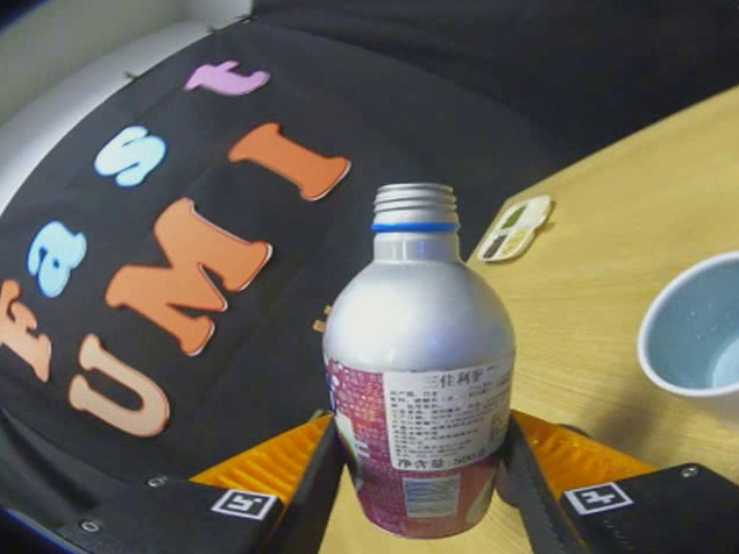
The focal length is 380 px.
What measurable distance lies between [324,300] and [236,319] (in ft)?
0.680

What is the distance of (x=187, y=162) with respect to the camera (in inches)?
33.75

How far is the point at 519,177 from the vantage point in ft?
2.699

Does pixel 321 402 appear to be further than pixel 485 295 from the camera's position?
Yes

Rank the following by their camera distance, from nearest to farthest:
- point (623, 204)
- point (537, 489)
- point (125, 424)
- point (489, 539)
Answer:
point (537, 489), point (489, 539), point (623, 204), point (125, 424)

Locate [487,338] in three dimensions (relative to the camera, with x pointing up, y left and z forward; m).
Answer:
(-0.020, -0.032, 0.101)

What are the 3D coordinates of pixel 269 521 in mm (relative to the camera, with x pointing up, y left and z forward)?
(-63, 25, 68)

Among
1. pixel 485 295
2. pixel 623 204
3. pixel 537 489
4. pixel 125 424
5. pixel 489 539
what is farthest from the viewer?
pixel 125 424

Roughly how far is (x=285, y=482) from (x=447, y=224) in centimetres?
9.8

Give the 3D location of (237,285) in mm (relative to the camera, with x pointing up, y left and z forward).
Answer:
(-21, 300, 833)

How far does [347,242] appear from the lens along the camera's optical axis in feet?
2.819

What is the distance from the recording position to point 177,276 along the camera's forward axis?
0.824 metres

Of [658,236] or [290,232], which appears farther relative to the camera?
[290,232]

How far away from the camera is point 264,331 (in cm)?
82.8

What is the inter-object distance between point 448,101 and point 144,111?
863 millimetres

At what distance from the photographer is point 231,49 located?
2.958ft

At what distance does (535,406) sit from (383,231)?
0.208 metres

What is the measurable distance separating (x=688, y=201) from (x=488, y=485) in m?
0.255

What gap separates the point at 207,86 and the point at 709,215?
1142 mm

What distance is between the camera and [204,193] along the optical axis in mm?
850

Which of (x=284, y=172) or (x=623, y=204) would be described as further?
(x=284, y=172)

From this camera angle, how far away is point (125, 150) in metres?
0.853

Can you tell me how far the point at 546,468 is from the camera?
87 mm
